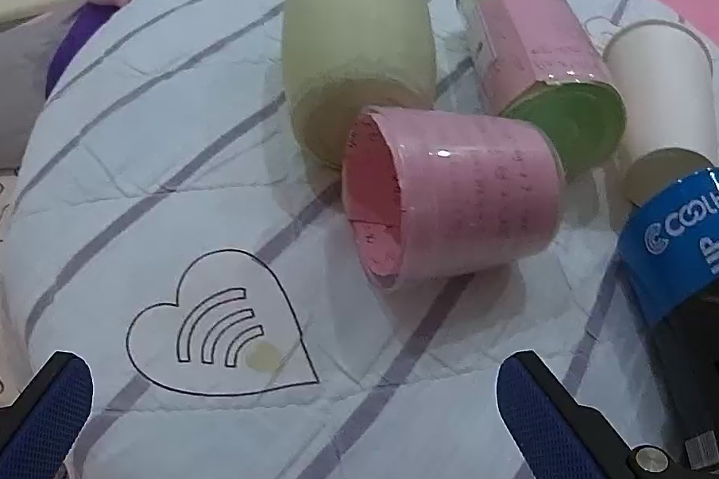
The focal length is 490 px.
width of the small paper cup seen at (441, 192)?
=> My estimate is 5.7 cm.
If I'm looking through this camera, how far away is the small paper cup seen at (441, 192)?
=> The depth is 14.7 cm.
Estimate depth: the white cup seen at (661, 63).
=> Roughly 18.4 cm.
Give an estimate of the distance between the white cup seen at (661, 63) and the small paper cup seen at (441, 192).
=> The distance is about 15.8 cm.
